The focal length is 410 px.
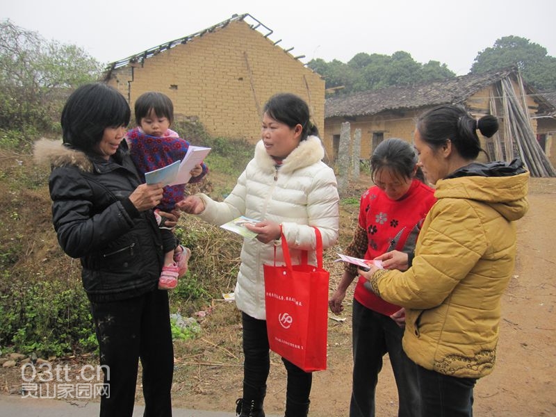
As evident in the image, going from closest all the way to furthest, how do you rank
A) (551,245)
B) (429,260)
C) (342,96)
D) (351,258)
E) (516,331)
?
(429,260) < (351,258) < (516,331) < (551,245) < (342,96)

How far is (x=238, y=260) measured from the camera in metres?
5.39

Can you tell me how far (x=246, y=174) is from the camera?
7.79 feet

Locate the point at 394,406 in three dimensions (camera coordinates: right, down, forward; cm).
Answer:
(85, 144, 298)

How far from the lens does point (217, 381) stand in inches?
127

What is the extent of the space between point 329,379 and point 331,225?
1.81 m

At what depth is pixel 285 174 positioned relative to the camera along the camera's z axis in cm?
218

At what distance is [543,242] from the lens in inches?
281

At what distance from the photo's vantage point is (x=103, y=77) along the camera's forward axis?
40.4 feet

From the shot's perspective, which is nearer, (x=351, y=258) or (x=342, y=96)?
(x=351, y=258)

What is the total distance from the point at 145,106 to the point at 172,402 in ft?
6.73

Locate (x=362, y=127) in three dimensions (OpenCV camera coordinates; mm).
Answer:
(4404, -4223, 21422)

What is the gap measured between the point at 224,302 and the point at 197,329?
670mm

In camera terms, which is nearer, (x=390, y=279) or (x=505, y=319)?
(x=390, y=279)

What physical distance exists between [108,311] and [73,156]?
0.70m

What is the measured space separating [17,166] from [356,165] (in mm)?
9006

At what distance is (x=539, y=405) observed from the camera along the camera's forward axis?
3035mm

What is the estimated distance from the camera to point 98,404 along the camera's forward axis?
2842 millimetres

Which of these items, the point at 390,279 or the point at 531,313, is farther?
the point at 531,313

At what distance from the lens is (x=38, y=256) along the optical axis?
17.1 ft

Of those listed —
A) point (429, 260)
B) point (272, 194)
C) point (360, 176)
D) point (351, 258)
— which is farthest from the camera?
point (360, 176)

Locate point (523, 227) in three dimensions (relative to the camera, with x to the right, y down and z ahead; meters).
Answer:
(4.85, 0.38, 8.11)

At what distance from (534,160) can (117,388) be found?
20.2 meters
